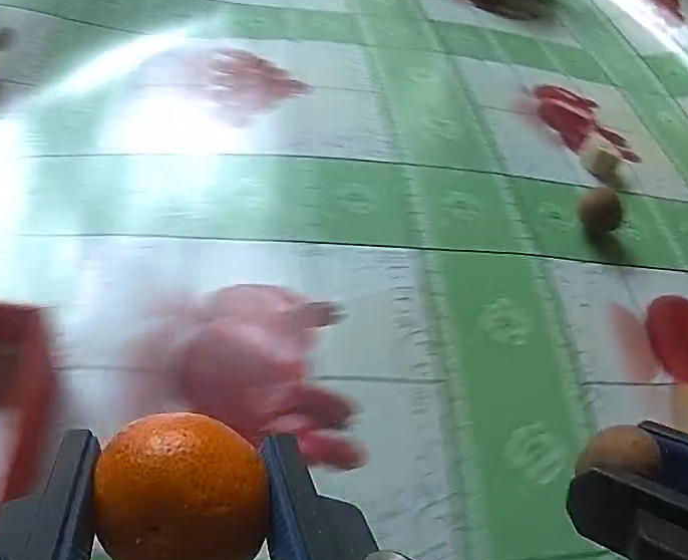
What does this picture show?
A gripper holds an orange citrus fruit above a green and white patterned tablecloth with pink and red prints, with a few small objects and part of a red-edged object also in view.
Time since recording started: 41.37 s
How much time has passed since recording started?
41.37 s
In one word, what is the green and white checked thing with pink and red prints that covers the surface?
Tablecloth
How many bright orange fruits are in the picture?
Just one
which is deeper the spot at pixel 391,52 or the spot at pixel 631,209
The spot at pixel 391,52.
What's the z-distance of the red-rimmed tray at 33,373 from the camera?
16.5 cm.
